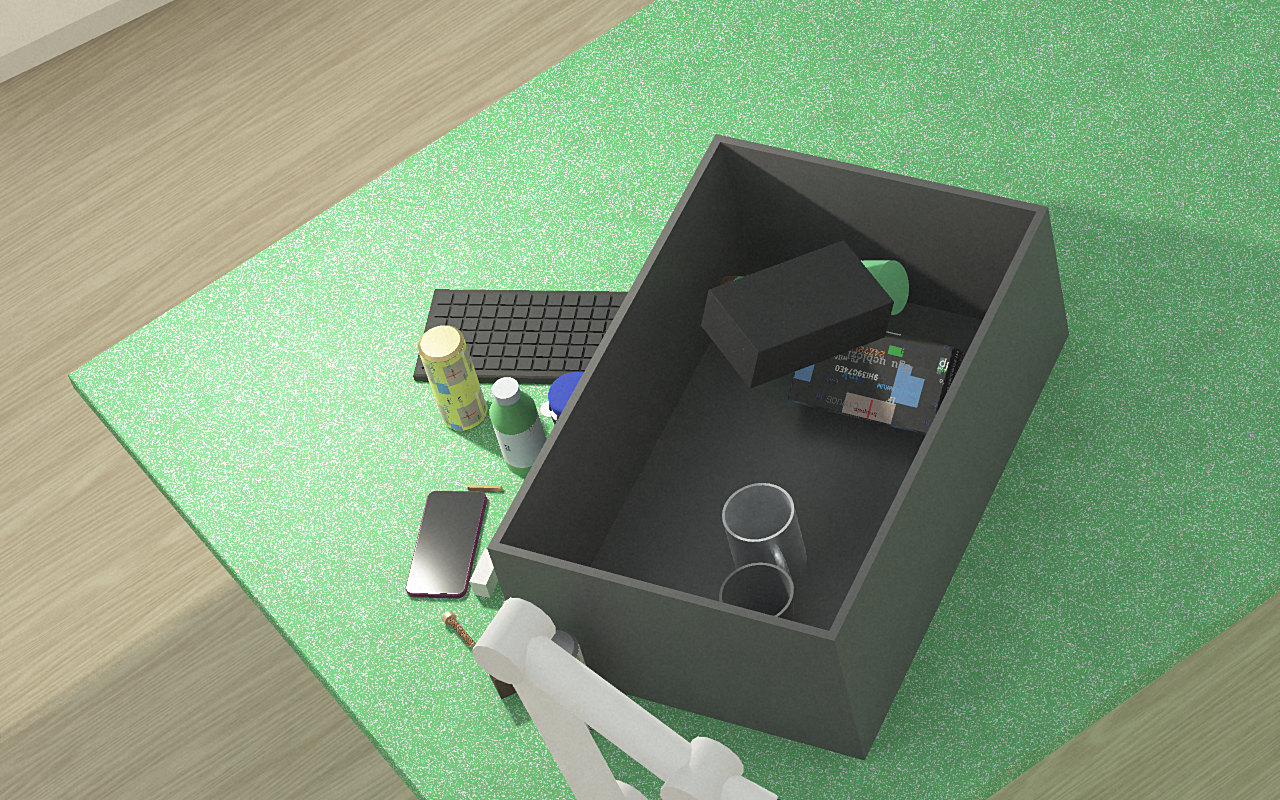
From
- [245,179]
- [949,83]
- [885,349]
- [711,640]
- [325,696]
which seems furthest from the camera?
[245,179]

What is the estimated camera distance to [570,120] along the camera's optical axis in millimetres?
5187

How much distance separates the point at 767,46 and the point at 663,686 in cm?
96.0

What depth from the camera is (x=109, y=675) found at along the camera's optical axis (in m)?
5.79

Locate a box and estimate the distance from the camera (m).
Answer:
(797, 314), 4.615 m

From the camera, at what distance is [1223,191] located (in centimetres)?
493.2

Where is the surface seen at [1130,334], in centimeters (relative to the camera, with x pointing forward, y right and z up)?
(482.7, 54.9, 7.3)

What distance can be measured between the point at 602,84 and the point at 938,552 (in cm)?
89.7

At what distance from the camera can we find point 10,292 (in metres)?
6.26

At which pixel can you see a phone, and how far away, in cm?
(446, 544), 480.8 cm

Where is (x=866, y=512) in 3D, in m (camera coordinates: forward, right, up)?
(4.735, 0.249, -0.124)

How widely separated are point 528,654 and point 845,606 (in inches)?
16.12

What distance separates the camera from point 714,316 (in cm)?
463.1

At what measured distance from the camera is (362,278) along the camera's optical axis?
5089 mm

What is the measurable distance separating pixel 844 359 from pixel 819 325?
0.619 feet

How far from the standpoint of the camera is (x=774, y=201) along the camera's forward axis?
15.966ft

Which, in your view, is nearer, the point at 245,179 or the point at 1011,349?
the point at 1011,349

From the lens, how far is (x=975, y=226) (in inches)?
186.67

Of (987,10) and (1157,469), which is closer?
(1157,469)
